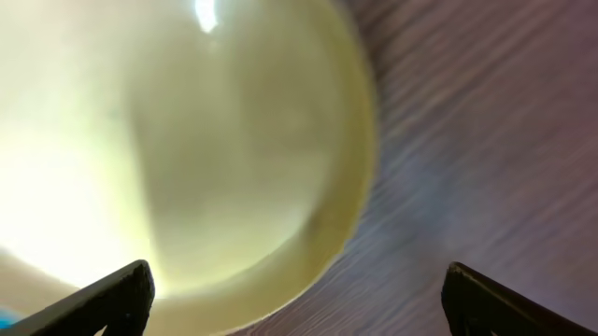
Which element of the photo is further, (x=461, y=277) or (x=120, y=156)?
(x=120, y=156)

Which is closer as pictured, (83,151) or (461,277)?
(461,277)

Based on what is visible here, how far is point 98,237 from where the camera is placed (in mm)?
143

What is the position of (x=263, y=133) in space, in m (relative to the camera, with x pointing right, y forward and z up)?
(-0.015, 0.136, 0.015)

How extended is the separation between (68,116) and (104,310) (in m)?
0.087

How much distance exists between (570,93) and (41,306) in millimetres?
270

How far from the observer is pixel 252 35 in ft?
0.389

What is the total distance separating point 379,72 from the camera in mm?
135

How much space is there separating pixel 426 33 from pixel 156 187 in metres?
0.139

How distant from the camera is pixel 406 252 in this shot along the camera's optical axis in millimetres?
175

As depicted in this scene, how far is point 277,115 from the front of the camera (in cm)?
13.3

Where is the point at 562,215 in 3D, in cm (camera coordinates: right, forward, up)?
(15.2, 17.2, -2.8)

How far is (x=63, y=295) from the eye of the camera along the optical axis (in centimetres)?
14.4

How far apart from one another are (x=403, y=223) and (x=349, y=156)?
0.059m

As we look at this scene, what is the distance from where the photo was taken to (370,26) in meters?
0.128

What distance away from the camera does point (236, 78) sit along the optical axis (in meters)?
0.126

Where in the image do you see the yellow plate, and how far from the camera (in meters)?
(234,140), 0.137 meters

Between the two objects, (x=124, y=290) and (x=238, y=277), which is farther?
(x=238, y=277)
